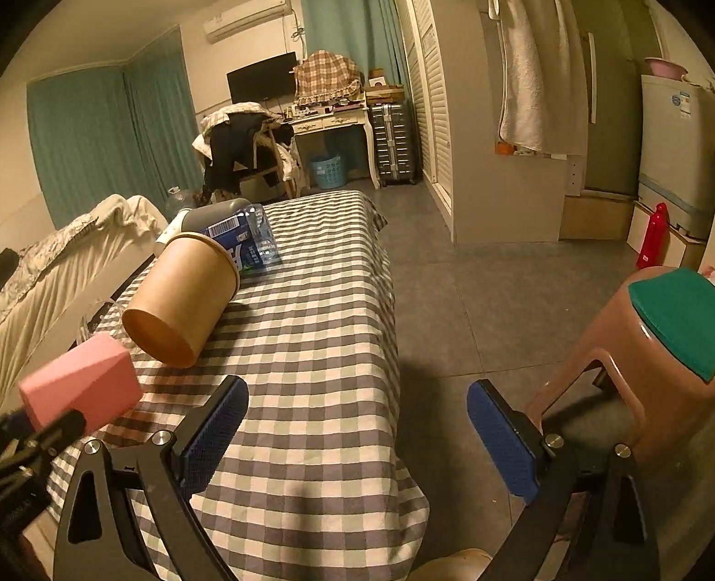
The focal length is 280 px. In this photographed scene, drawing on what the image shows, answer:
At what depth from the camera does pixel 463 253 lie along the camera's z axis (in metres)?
1.254

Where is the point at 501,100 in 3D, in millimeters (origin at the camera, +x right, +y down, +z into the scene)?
(595, -800, 864)

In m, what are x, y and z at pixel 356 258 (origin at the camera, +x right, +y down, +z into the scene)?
(-0.001, -0.032, 0.286)

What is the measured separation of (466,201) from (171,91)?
339.7 centimetres

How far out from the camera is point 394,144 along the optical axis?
6.688 feet

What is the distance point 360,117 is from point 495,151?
1.332 meters

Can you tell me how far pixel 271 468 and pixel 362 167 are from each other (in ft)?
8.669

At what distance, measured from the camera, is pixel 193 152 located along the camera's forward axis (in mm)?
2585

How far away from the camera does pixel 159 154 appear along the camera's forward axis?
257.0 centimetres

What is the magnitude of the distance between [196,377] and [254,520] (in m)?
0.124

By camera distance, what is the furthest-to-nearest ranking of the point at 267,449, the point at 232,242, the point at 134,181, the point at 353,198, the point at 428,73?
the point at 134,181, the point at 428,73, the point at 353,198, the point at 232,242, the point at 267,449

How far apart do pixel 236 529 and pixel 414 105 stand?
265.8 cm

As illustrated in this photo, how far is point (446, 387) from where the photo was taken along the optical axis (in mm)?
720

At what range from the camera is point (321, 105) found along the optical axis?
2043 mm

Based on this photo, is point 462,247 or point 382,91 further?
point 382,91

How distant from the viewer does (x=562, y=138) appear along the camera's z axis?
2.870ft

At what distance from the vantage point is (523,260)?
1.129 m

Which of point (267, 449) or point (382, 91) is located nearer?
point (267, 449)

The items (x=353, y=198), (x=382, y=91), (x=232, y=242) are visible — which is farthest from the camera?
(x=382, y=91)

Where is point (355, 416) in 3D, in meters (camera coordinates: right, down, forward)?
(-0.001, 0.070, 0.146)

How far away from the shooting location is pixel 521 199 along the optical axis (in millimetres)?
1118

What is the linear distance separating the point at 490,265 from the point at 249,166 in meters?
1.443

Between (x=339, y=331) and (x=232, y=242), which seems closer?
(x=339, y=331)
